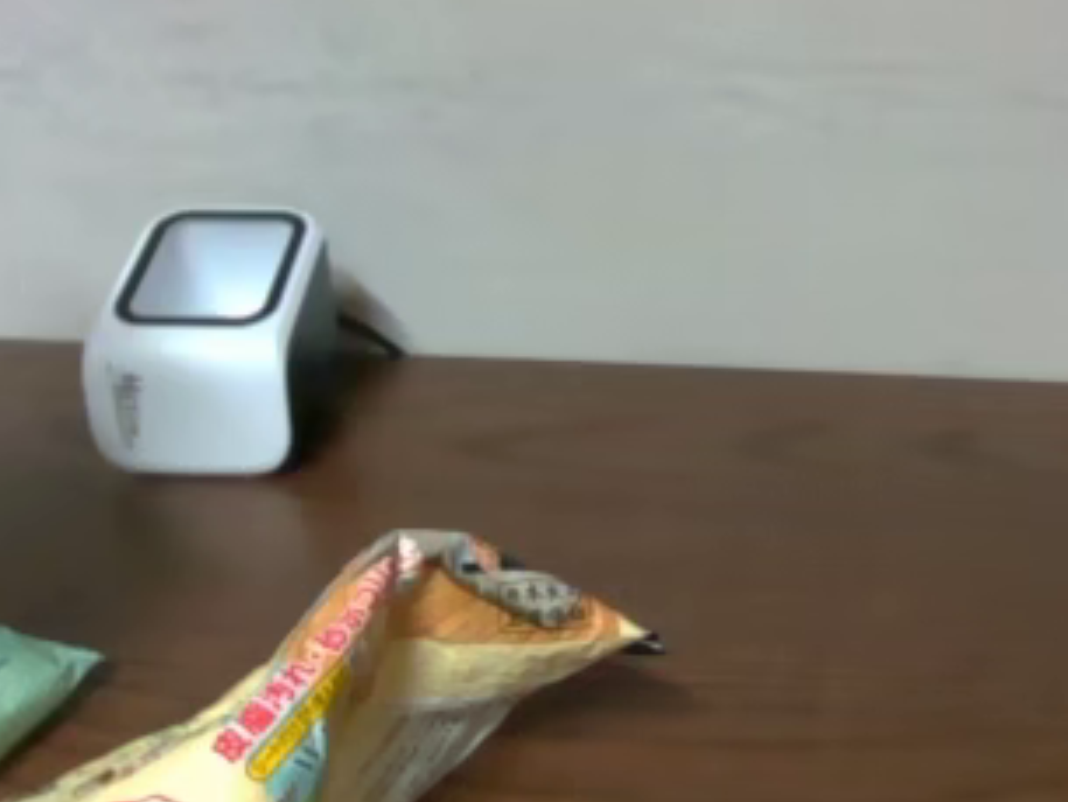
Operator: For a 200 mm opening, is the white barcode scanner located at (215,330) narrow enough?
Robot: Yes
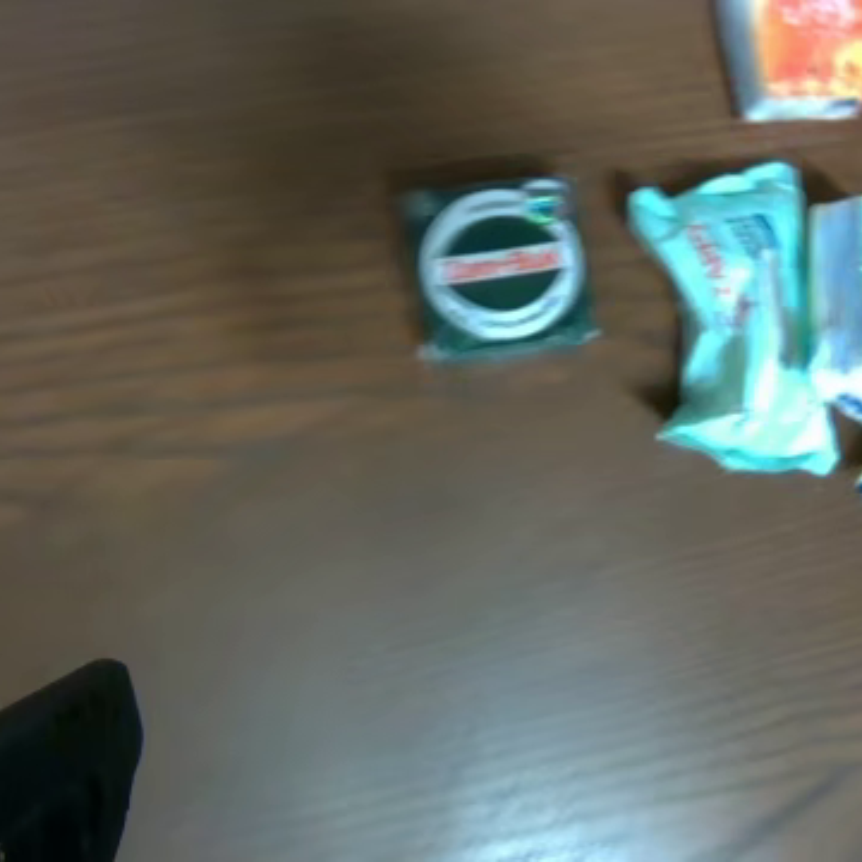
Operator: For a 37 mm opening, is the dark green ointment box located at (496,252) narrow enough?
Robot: No
